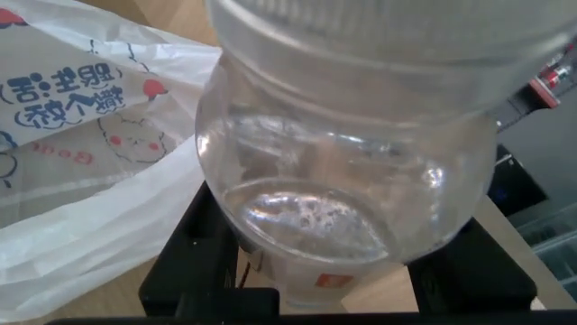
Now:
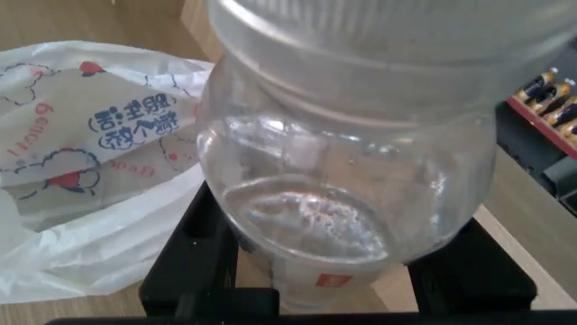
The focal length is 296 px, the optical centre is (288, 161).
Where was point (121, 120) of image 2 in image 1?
[47, 92]
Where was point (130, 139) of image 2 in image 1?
[61, 117]
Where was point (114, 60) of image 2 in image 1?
[44, 14]
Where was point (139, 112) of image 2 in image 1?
[73, 83]
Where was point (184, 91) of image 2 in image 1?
[142, 65]
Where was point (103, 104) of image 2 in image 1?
[21, 68]
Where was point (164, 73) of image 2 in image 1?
[115, 40]
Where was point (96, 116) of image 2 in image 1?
[11, 83]
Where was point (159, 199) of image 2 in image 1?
[124, 200]
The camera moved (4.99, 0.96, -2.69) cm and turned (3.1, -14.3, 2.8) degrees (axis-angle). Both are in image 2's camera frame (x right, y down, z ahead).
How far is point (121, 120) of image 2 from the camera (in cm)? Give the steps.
Match in image 1: (47, 92)
Lens distortion: small
Without the rotation = (47, 92) rotated by (-3.1, 14.3, -2.8) degrees = (150, 126)
Parallax in x = 150 - 121 = 29 px
Pixels from centre = 150 - 288 = -138 px
Depth = (focal length × move right - pixels from centre × move ahead) / parallax = (296 × 4.99 - (-138) × (-2.69)) / 29 = (1477.04 - 371.22) / 29 = 1105.82 / 29 = 38.1 cm
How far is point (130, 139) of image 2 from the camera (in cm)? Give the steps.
Match in image 1: (61, 117)
Lens distortion: small
Without the rotation = (61, 117) rotated by (-3.1, 14.3, -2.8) degrees = (161, 146)
Parallax in x = 161 - 130 = 31 px
Pixels from centre = 161 - 288 = -127 px
Depth = (focal length × move right - pixels from centre × move ahead) / parallax = (296 × 4.99 - (-127) × (-2.69)) / 31 = (1477.04 - 341.63) / 31 = 1135.41 / 31 = 36.6 cm
